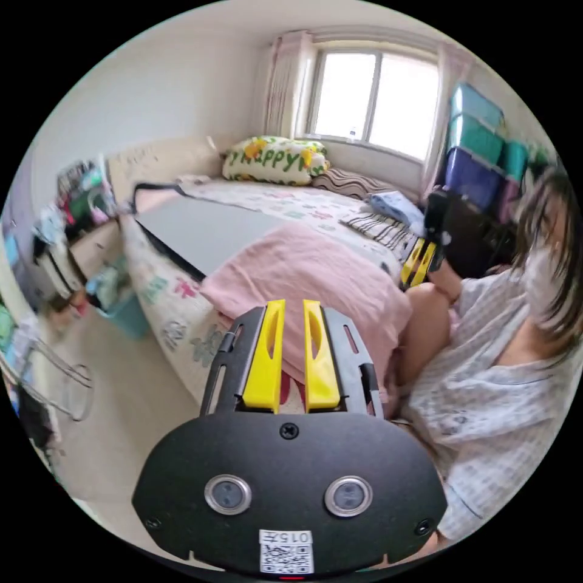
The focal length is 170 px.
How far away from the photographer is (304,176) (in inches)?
53.24

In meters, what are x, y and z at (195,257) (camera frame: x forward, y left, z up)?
(0.454, 0.295, 0.117)

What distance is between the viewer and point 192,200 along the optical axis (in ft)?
3.254

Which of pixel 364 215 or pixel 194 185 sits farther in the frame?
pixel 194 185

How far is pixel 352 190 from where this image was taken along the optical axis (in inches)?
52.53

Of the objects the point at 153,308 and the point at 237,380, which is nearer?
the point at 237,380

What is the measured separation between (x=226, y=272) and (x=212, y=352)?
0.496 feet

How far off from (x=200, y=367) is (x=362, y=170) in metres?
2.071

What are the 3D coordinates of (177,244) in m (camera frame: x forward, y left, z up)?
(0.514, 0.418, 0.189)

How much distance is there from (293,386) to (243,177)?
1981mm

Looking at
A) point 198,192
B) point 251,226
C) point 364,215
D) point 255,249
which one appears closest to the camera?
point 255,249

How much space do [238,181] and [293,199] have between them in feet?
3.255

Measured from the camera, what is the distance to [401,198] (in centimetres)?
88.7

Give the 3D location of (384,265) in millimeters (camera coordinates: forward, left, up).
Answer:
(496, -291, 102)

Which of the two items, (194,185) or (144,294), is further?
(194,185)

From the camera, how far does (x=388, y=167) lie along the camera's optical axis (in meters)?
1.254

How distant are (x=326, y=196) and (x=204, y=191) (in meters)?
1.051

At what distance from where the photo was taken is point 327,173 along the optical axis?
4.611 feet

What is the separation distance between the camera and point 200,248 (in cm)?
49.0

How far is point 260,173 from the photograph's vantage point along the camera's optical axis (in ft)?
4.696

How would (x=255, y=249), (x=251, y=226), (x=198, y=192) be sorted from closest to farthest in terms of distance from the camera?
1. (x=255, y=249)
2. (x=251, y=226)
3. (x=198, y=192)

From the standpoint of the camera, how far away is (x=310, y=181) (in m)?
1.472

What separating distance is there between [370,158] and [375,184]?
0.425 m
